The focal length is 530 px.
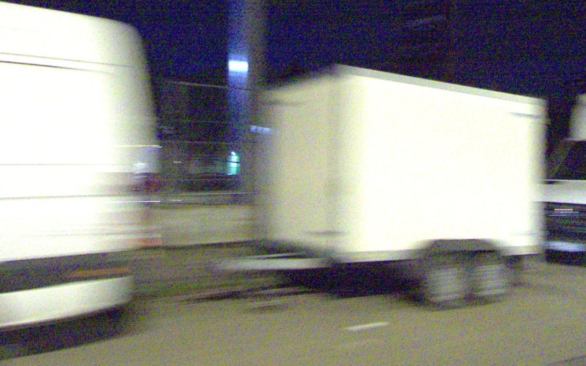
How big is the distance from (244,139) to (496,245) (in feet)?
20.9

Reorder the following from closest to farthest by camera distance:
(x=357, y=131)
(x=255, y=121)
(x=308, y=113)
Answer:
(x=357, y=131) → (x=308, y=113) → (x=255, y=121)

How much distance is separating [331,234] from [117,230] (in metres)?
2.35

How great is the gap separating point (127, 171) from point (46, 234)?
30.2 inches

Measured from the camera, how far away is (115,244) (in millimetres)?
4084

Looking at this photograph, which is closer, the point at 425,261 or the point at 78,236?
the point at 78,236

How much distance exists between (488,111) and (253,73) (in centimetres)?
599

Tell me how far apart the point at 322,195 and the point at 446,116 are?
5.77ft

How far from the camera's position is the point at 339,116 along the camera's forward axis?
18.2 feet

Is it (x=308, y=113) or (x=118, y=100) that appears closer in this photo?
(x=118, y=100)

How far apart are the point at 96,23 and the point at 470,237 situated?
473 centimetres

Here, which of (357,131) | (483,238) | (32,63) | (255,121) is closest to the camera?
(32,63)

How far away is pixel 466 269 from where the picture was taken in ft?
20.6

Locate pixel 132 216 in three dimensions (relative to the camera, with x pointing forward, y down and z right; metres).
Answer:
(3.94, 0.25, -1.23)

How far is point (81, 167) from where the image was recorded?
3.76 m

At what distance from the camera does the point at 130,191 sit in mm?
3988

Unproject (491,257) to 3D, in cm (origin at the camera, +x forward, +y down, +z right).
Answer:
(642, 81, 226)

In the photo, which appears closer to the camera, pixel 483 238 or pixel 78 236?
pixel 78 236

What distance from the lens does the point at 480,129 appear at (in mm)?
6538

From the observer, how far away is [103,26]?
13.1 feet

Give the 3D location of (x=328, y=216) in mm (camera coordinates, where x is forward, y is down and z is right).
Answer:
(5578, 334, 354)

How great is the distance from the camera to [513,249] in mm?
6984

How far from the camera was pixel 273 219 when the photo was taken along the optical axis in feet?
21.1
